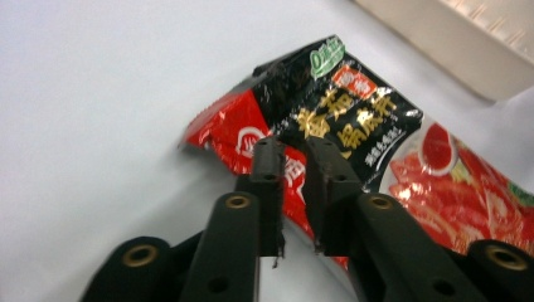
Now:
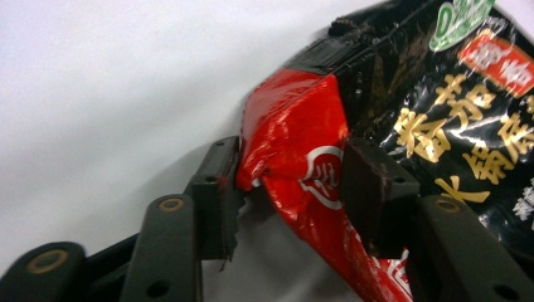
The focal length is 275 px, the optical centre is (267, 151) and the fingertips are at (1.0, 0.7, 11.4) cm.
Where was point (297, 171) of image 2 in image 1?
[232, 141]
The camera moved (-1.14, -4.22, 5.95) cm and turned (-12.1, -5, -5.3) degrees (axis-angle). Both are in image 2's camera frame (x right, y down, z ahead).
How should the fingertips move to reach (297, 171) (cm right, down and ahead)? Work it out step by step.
Match in image 1: (232, 141)
Lens distortion: small
Without the rotation = (232, 141) rotated by (12.1, 5, 5.3) degrees = (259, 80)
Parallax in y = 80 - 171 = -91 px
Pixels from centre = 80 - 151 = -71 px
Depth = (focal length * move down - pixels from centre * move ahead) / parallax = (275 * (-4.22) - (-71) * 5.95) / (-91) = (-1160.5 - (-422.45)) / (-91) = -738.05 / (-91) = 8.1 cm
Right of the camera = (x - centre x) * depth / focal length = (297 - 267) * 8.1 / 275 = 0.9 cm
Down from the camera = (y - centre y) * depth / focal length = (171 - 151) * 8.1 / 275 = 0.6 cm
Offset = (right, down, depth) - fingertips = (0.9, 0.6, 8.1) - (1.0, 0.7, 11.4) = (-0.1, -0.1, -3.3) cm
Between the fingers? maybe
